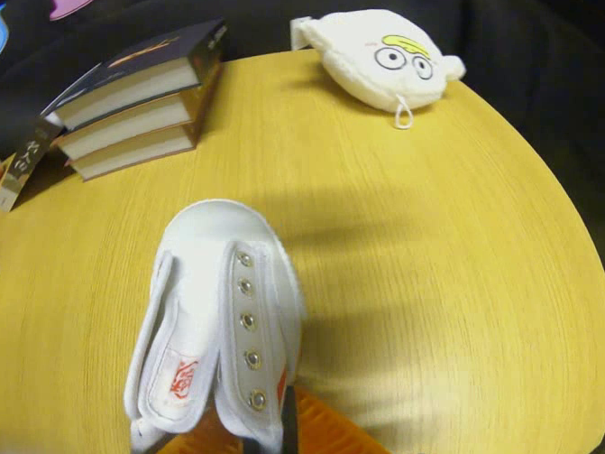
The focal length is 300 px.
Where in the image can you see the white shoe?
(217, 317)

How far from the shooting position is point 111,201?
0.270 m

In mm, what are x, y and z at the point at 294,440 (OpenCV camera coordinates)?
(-1, 82, 75)

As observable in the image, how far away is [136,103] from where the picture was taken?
0.227 meters

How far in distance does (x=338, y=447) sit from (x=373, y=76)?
311mm

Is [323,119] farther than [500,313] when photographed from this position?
Yes

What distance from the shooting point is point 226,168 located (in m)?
0.267

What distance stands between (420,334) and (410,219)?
0.308ft

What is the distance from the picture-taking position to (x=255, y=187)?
0.246 metres

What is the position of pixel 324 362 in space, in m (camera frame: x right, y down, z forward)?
(0.014, 0.089, 0.155)

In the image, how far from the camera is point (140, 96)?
22.2 cm

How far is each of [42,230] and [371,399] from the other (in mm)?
408

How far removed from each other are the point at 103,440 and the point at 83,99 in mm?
347

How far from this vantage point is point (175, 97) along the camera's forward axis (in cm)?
23.2

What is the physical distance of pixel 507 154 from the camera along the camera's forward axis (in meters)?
0.243

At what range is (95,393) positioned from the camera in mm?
149

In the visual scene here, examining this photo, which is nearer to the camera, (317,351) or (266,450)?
(266,450)

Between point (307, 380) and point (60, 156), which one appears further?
point (60, 156)
